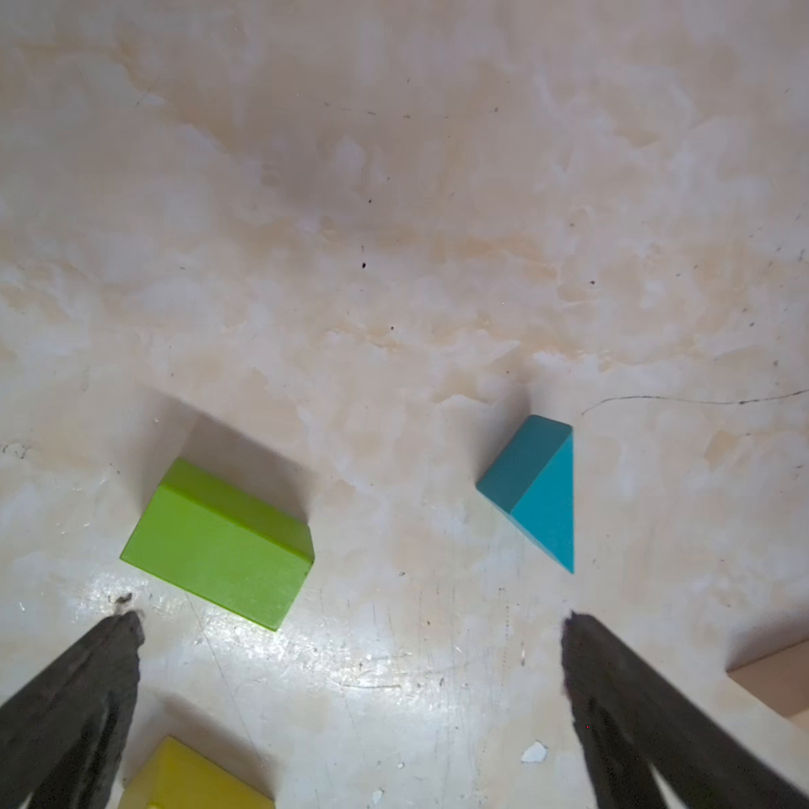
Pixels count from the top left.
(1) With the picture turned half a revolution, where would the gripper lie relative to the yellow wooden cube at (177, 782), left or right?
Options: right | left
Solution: left
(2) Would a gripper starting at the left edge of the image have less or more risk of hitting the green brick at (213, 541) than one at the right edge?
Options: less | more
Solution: more
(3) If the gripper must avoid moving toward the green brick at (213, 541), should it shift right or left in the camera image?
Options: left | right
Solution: right
